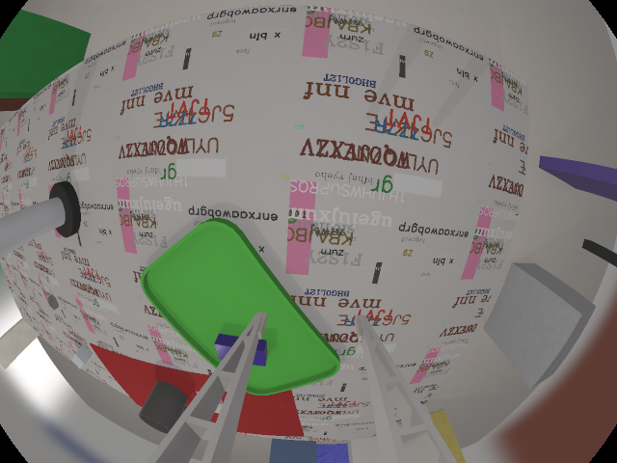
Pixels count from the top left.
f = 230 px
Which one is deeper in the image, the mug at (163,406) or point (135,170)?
mug at (163,406)

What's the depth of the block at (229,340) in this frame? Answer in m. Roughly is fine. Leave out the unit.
0.26

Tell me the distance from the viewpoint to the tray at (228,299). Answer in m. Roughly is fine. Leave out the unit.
0.25

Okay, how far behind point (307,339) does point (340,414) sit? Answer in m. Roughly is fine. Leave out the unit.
0.08

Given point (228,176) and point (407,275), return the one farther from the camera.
point (407,275)

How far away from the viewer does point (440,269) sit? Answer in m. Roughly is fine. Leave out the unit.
0.24

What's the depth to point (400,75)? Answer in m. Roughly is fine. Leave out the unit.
0.18

